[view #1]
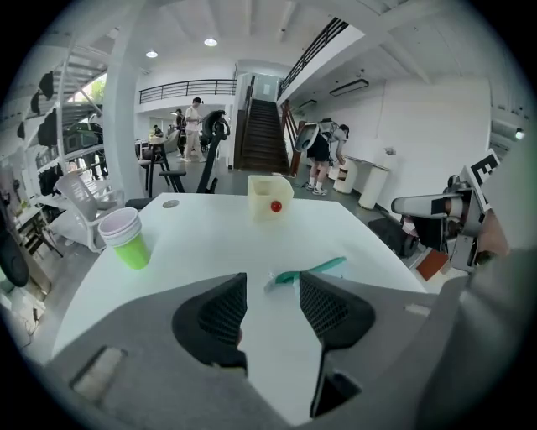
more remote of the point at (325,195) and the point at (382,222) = the point at (325,195)
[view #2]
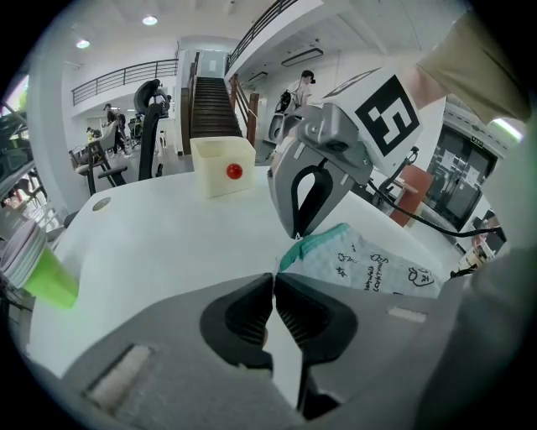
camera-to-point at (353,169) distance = 12 cm
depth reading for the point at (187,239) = 15 cm
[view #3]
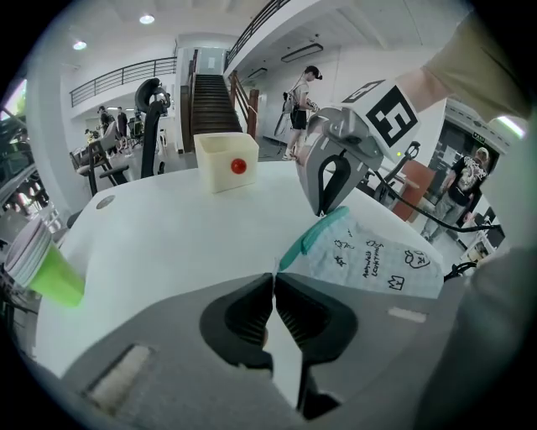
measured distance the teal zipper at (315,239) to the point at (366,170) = 12 cm
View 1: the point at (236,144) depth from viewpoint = 242 cm
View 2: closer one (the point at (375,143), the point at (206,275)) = the point at (375,143)
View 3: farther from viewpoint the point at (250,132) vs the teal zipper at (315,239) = the point at (250,132)
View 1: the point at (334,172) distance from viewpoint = 287 cm
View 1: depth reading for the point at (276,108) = 414 cm
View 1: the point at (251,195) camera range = 35 cm
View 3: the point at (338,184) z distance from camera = 17 cm
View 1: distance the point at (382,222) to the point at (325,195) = 102 cm
